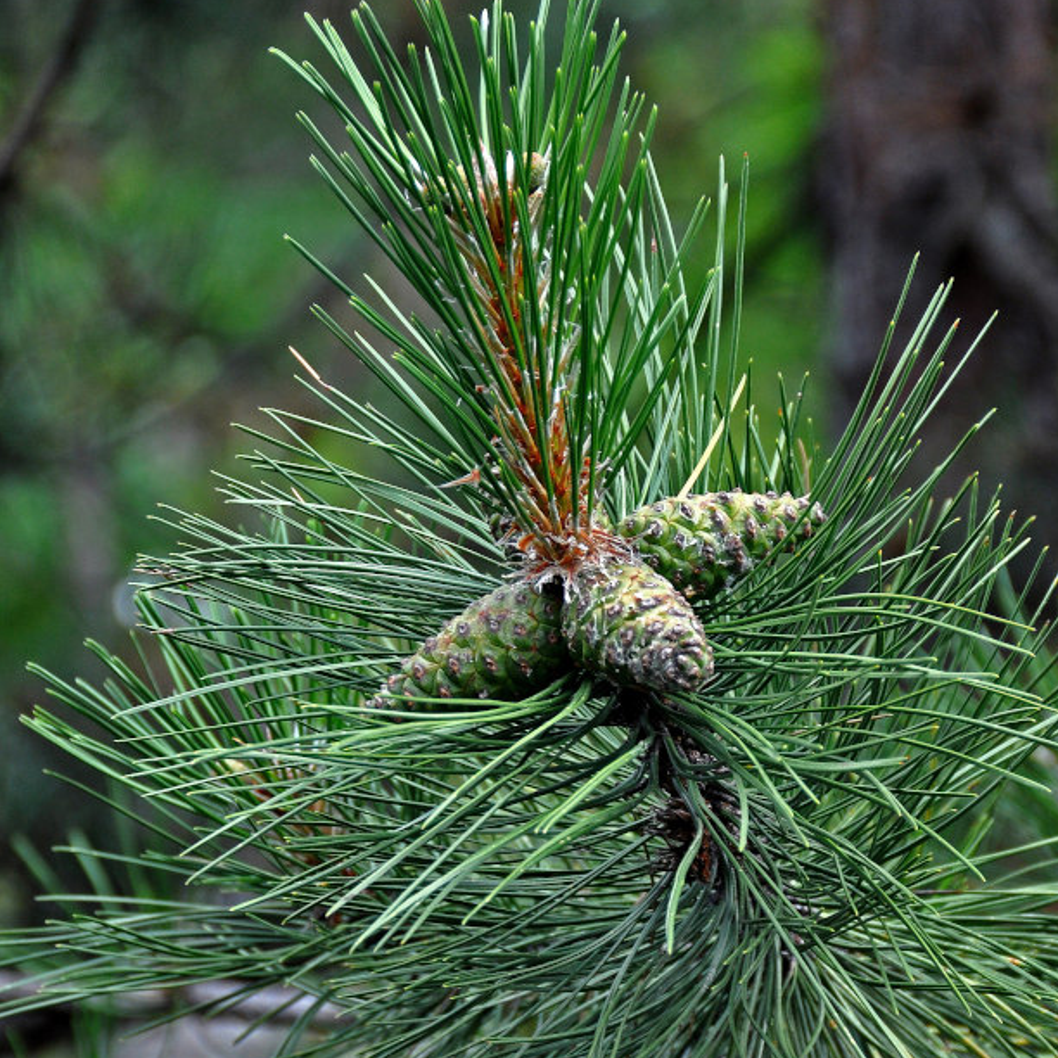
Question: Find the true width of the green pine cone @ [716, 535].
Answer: 0.025 m.

